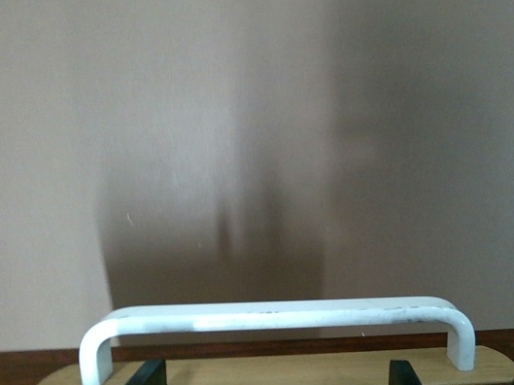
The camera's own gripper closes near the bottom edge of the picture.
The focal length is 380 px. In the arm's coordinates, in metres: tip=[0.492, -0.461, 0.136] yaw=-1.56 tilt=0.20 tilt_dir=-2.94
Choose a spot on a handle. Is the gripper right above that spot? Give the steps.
Handle: pixel (280, 315)
Spot straight below the gripper: (277, 370)
Error right in the image ~ 0.002 m
Error up in the image ~ 0.028 m
Image right, in the arm's axes = (cos(yaw), sin(yaw)) = (cos(-1.56), sin(-1.56)) = (0.011, -1.000)
Image up, in the arm's axes = (-sin(yaw), cos(yaw)) = (1.000, 0.011)
Move = error right * image right + error up * image up = 0.002 * (0.011, -1.000) + 0.028 * (1.000, 0.011) = (0.028, -0.002) m
Goal = tip + move = (0.492, -0.461) + (0.028, -0.002) = (0.520, -0.463) m
Distance to move = sqrt(0.028**2 + (-0.002)**2) = 0.028 m
Lined up (within 0.02 m)? 0.028 >= 0.02, so no
